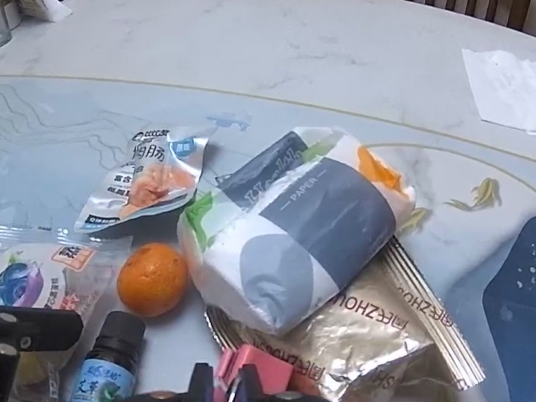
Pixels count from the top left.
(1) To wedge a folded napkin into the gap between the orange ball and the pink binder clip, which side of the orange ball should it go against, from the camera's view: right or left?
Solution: right
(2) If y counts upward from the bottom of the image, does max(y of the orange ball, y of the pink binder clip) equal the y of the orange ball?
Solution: yes
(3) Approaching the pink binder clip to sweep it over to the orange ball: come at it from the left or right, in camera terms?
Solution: right
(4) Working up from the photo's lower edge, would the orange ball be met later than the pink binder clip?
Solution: yes
